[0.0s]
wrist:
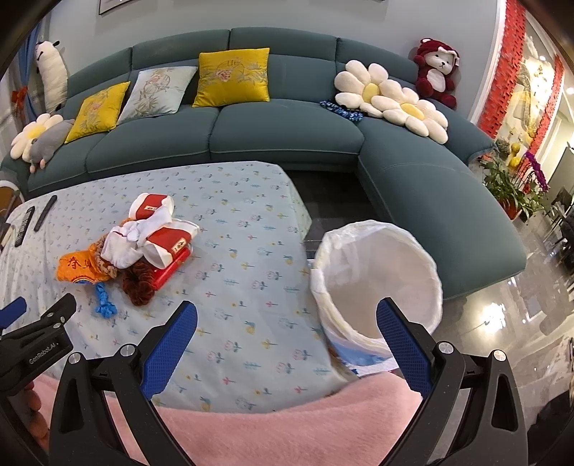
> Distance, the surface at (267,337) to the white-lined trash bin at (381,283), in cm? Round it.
About 33 cm, straight-line.
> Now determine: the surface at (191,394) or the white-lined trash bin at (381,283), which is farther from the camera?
The white-lined trash bin at (381,283) lies farther out.
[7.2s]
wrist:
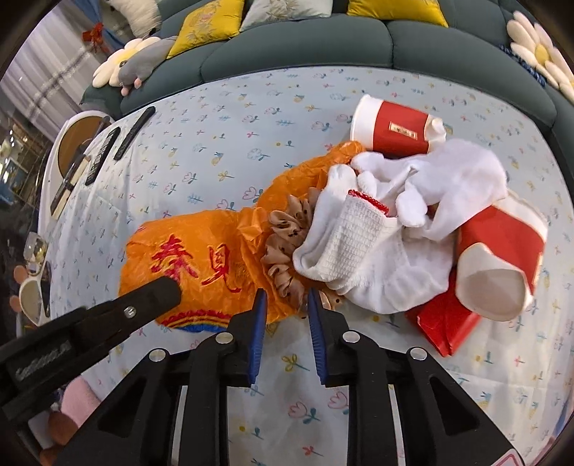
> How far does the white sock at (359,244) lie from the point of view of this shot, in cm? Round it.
Around 11 cm.
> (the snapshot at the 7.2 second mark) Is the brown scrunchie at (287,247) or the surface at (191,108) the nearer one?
That's the brown scrunchie at (287,247).
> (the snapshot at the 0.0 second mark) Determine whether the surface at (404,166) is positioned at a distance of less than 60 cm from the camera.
nope
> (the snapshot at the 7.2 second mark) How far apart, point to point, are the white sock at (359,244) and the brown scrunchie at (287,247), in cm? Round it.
Roughly 4 cm in a straight line.
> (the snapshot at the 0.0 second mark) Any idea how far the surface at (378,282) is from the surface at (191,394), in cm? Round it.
approx 46 cm
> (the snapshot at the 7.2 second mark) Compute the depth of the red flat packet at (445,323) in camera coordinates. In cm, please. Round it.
The red flat packet at (445,323) sits about 11 cm away.
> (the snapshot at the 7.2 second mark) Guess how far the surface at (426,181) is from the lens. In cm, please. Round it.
The surface at (426,181) sits about 12 cm away.
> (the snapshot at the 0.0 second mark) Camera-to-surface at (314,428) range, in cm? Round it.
Approximately 18 cm.
